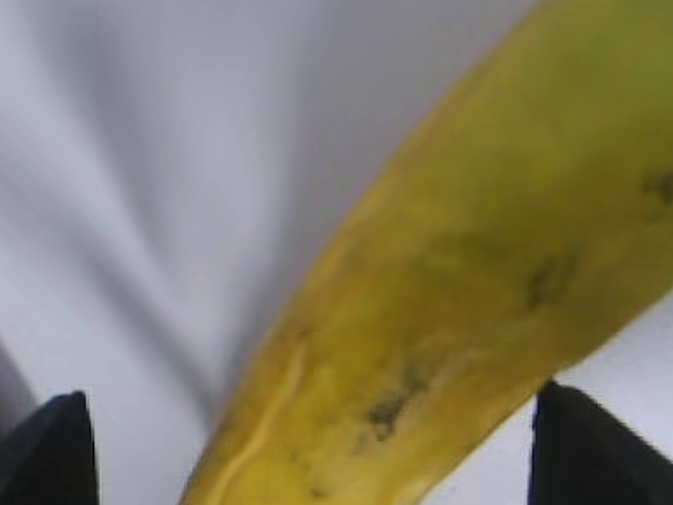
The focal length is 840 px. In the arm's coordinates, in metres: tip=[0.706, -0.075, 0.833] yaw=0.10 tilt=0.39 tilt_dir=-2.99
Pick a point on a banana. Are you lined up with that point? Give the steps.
Banana: at (670, 88)
Where the gripper would land: (310, 449)
Error right in the picture ~ 0.039 m
Error up in the picture ~ 0.054 m
Picture right, in the arm's axes = (cos(yaw), sin(yaw)) = (cos(0.10), sin(0.10)) = (0.995, 0.100)
Picture up, in the arm's axes = (-sin(yaw), cos(yaw)) = (-0.100, 0.995)
Move = error right * picture right + error up * picture up = 0.039 * (0.995, 0.100) + 0.054 * (-0.100, 0.995) = (0.033, 0.058) m
Goal = tip + move = (0.706, -0.075) + (0.033, 0.058) = (0.739, -0.017) m
Length of the move = sqrt(0.033**2 + 0.058**2) = 0.067 m
Lined up (within 0.02 m)? 0.067 >= 0.02, so no
